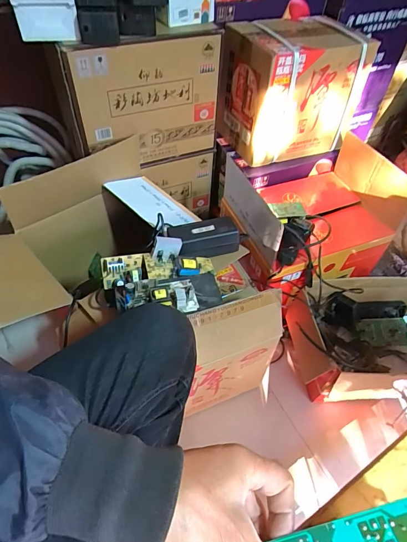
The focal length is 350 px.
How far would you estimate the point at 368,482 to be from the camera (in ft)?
1.003

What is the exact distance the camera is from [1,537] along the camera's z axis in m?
0.193

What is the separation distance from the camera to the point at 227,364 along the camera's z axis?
0.689m

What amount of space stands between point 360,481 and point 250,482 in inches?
4.87

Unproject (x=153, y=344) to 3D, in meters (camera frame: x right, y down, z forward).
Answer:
(-0.066, 0.098, 0.461)

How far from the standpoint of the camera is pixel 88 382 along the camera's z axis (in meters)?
0.425

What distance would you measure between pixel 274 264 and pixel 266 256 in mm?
25

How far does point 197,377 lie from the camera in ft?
2.236

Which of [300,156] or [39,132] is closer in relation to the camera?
[300,156]

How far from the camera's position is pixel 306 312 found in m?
0.838

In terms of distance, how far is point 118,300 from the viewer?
62.4cm

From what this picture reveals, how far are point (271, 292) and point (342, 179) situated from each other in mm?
589

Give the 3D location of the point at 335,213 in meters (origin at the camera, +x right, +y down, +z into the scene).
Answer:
(0.369, -0.160, 0.973)

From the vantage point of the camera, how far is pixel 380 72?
1160 millimetres

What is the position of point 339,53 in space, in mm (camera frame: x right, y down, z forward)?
(319, -513, 821)

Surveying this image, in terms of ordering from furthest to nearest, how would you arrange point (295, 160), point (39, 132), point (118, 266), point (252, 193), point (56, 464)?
point (39, 132) > point (295, 160) > point (252, 193) > point (118, 266) > point (56, 464)

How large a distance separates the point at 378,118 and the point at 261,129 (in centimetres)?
72.8

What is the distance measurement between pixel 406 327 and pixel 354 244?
29.7 centimetres

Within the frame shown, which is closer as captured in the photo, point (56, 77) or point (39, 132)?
point (56, 77)

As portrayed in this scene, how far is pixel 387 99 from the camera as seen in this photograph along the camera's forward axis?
4.326 ft

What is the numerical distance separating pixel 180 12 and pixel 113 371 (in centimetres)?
82.0

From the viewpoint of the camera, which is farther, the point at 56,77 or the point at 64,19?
the point at 56,77

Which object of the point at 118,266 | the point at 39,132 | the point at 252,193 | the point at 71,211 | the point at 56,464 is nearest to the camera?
the point at 56,464
